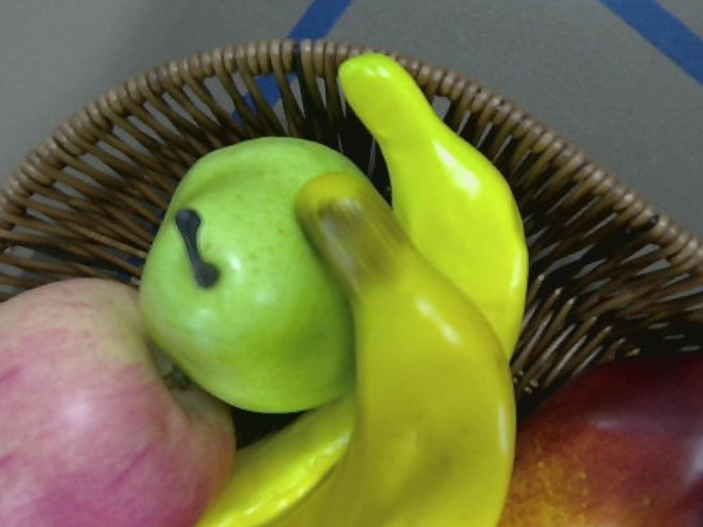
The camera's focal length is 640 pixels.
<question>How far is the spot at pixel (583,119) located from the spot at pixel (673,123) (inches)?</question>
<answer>Approximately 1.1in.</answer>
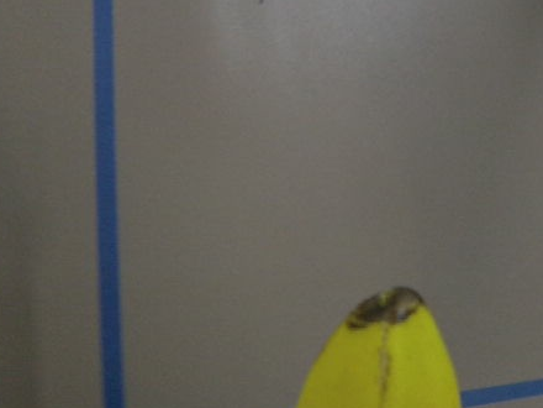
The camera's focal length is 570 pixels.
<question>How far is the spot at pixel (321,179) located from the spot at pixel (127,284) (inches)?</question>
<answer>Approximately 4.9in.</answer>
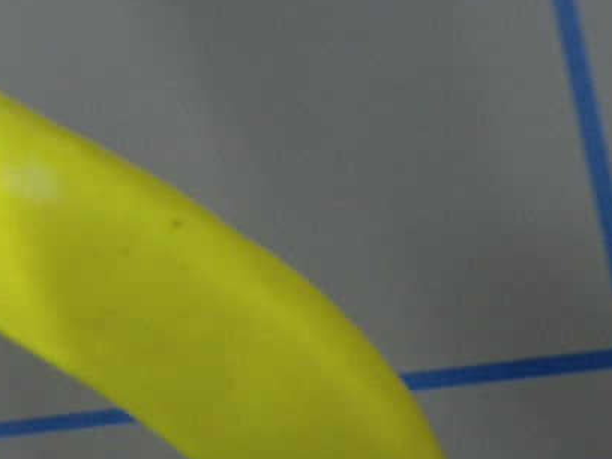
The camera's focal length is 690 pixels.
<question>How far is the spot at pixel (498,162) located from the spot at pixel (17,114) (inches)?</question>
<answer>Approximately 10.5in.</answer>
